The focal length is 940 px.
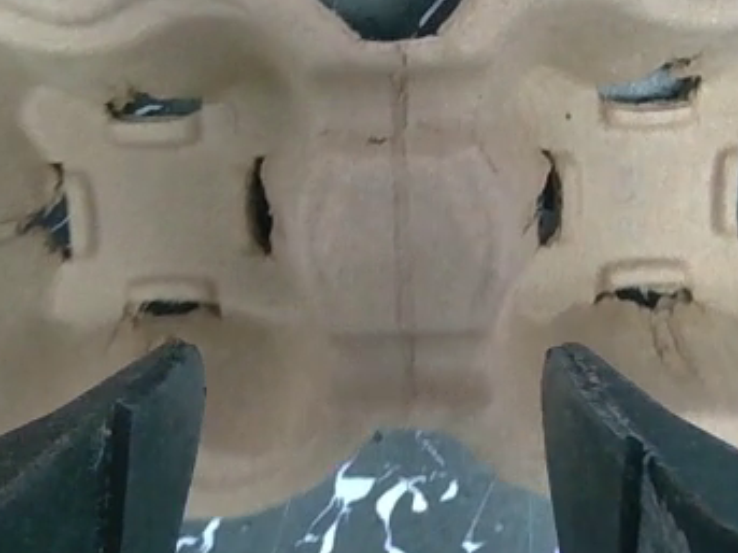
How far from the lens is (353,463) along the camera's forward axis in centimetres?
23.3

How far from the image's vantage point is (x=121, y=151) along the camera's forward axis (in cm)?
20.4

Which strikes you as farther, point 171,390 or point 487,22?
point 487,22

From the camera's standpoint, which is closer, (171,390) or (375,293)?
(171,390)

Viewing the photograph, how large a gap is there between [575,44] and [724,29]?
0.087 ft

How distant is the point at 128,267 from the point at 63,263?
15mm

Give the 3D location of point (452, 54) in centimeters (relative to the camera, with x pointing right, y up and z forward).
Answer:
(1.4, 3.8, 15.7)

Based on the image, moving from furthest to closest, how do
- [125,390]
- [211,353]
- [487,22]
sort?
[211,353] → [487,22] → [125,390]

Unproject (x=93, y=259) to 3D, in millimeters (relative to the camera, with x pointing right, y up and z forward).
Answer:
(-61, 4, 211)

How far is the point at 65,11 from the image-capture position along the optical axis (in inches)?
6.20

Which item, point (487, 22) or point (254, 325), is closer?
point (487, 22)

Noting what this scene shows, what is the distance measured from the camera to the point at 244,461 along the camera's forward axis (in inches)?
7.09

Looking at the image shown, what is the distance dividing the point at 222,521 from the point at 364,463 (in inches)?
1.55

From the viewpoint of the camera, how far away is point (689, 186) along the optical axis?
0.660 ft

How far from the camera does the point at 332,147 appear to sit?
16.4 cm

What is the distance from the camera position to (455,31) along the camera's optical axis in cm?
15.5

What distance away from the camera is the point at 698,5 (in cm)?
15.5

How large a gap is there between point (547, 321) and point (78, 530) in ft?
0.42

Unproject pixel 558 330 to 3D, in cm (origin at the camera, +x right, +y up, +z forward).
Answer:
(4.1, -1.1, 20.0)

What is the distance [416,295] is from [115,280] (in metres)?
0.08

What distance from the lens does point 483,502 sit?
23.4cm

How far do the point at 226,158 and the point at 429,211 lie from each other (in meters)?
0.06

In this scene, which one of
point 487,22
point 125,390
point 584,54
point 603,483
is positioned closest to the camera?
point 603,483
